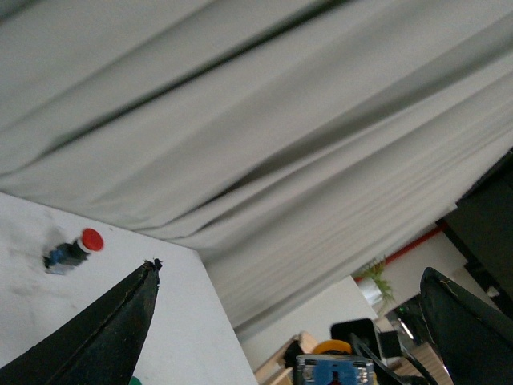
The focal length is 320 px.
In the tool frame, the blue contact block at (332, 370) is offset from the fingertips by 4.0 centimetres to the right, 13.2 centimetres down and 4.5 centimetres forward.
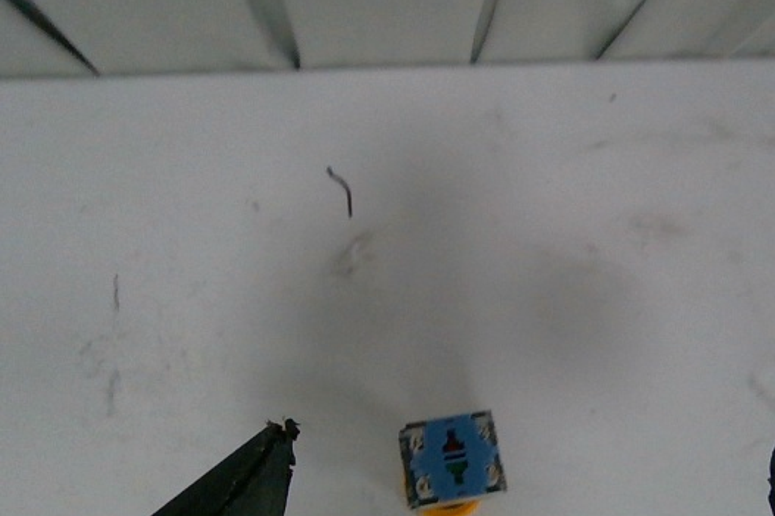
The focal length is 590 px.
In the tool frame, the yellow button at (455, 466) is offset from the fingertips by 1.4 centimetres to the left, 8.4 centimetres down and 7.4 centimetres forward.
